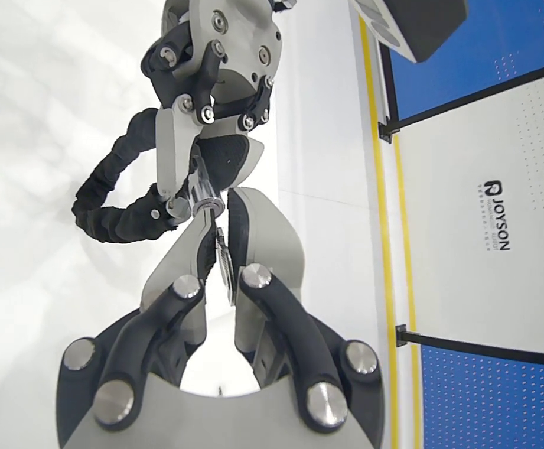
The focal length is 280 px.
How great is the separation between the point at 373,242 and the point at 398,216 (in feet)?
1.513

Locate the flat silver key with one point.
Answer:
[224, 263]

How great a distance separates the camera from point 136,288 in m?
0.397

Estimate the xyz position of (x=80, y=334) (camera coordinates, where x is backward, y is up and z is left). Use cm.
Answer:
(-34.3, -14.8, 25.6)

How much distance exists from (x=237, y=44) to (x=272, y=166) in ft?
1.468

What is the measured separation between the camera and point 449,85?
2029 mm

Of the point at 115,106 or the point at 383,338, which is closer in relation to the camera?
the point at 115,106

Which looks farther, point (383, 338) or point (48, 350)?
point (383, 338)

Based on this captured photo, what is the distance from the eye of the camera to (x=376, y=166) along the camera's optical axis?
7.204 feet

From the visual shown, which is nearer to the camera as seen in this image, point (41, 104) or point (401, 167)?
point (41, 104)

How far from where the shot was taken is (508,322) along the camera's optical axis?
5.686 ft

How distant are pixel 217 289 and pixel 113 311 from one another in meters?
0.170

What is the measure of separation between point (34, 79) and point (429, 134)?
7.772ft

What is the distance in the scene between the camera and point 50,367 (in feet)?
1.040

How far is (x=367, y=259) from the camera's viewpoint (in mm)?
1961

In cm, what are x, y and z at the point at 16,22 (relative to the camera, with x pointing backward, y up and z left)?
(-31.3, 28.5, 35.7)

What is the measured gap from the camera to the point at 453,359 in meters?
1.897

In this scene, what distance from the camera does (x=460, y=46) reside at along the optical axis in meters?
1.957
